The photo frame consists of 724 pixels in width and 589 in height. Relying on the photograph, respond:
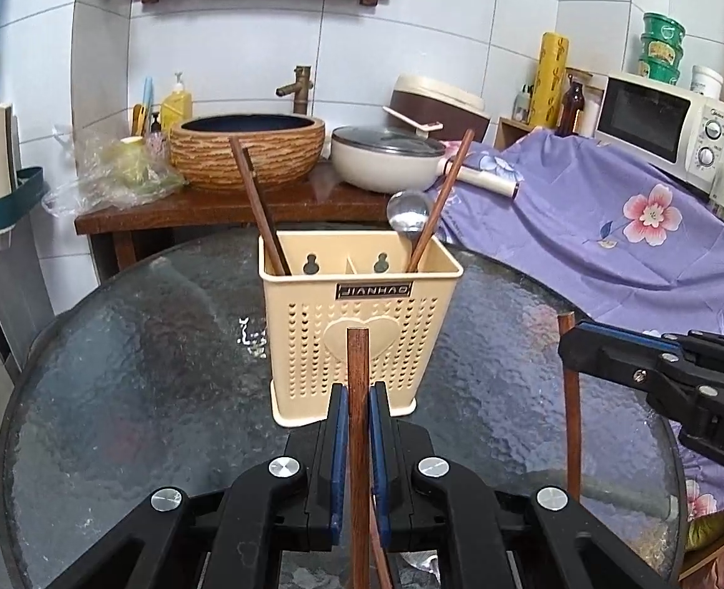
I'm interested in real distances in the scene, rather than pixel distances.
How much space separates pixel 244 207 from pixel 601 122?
1048mm

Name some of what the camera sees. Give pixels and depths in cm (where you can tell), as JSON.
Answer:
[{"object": "round glass table", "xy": [125, 375]}, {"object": "brown wooden chopstick", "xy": [359, 437], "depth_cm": 11.5}, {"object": "cream utensil holder", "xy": [392, 339], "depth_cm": 28.8}]

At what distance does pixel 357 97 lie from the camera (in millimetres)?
1110

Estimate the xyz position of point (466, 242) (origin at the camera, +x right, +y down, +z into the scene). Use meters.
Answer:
(0.239, -0.120, 0.850)

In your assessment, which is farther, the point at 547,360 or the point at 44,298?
the point at 44,298

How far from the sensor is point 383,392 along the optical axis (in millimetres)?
113

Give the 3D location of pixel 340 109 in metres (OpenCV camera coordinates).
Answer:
(-0.068, -0.589, 1.120)

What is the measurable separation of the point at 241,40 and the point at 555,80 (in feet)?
3.325

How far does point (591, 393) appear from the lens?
391 millimetres

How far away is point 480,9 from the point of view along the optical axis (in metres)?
1.009

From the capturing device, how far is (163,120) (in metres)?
0.903

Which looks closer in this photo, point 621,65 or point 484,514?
point 484,514

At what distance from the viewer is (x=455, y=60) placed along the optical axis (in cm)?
110.5

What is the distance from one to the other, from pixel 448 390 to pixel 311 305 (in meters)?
0.202

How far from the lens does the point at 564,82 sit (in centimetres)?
102.8

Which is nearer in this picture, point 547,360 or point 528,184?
point 547,360

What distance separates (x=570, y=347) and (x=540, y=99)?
4.186 feet

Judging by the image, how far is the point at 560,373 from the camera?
1.372ft
